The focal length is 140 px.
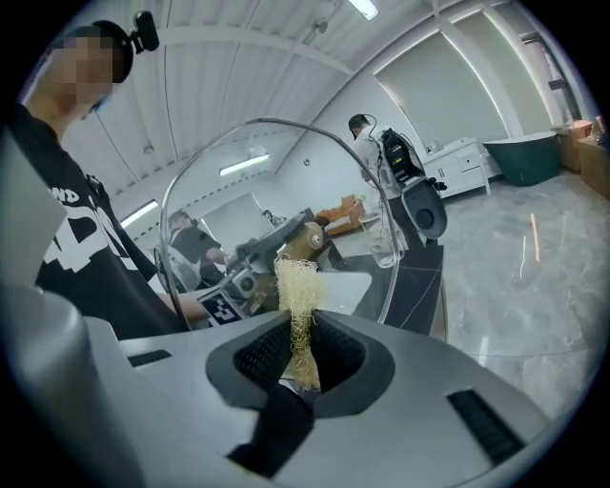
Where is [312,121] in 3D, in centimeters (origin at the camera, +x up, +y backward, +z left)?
(269.8, -270.0, -16.5)

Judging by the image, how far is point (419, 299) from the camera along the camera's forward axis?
0.790 feet

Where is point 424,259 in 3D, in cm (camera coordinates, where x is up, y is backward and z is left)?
(-5.0, -32.0, -32.1)

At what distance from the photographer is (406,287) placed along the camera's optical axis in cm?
29.0

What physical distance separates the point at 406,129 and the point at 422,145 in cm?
39.9

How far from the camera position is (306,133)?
298.0 centimetres

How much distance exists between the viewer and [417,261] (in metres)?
0.332

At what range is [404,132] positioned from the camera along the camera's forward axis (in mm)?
1868

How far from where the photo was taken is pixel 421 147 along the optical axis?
1.816 meters

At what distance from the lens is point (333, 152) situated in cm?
284.6

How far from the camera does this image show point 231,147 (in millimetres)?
2189

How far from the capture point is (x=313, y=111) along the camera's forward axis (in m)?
2.467

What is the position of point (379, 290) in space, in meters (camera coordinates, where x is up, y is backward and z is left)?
(-0.129, -0.345, -0.197)

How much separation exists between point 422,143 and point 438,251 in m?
2.807

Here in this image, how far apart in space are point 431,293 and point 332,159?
131.08 inches
